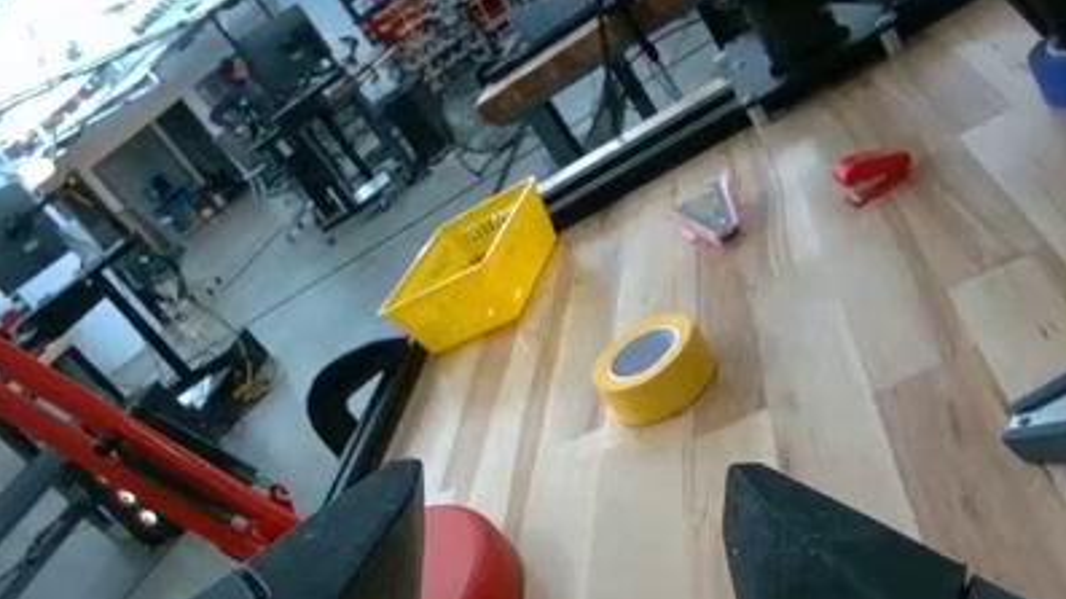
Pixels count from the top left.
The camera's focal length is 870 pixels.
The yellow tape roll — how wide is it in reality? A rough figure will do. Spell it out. Two inches
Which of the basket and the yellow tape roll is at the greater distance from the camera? The basket
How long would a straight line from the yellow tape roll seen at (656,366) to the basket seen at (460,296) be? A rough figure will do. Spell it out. Ten inches
